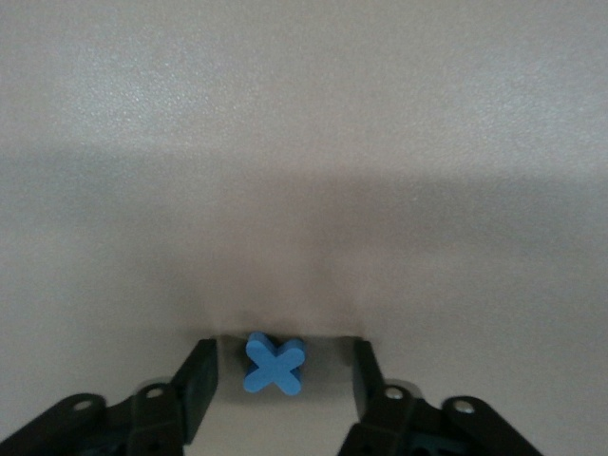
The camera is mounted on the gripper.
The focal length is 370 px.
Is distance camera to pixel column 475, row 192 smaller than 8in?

Yes.

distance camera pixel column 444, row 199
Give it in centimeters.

Its depth is about 14.0cm.

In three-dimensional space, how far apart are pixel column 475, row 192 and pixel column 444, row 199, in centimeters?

Looks like 1.2cm.

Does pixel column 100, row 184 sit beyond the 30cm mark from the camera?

No.

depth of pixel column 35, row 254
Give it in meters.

About 0.151m from the camera.

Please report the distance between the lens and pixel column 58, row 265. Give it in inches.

Approximately 6.0in.

